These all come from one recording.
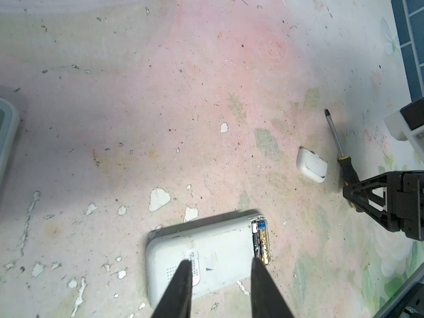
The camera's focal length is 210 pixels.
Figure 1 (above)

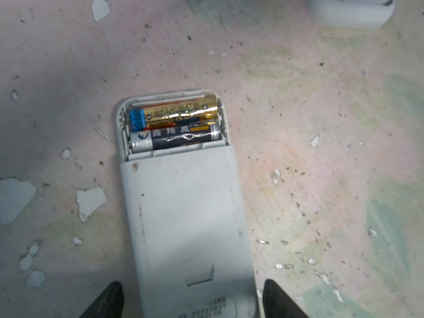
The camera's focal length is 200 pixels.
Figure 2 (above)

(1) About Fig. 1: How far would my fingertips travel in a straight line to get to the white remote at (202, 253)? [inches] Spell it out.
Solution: five inches
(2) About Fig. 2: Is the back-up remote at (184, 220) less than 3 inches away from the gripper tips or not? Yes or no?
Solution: yes
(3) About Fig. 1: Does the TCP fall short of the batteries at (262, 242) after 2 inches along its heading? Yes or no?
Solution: yes
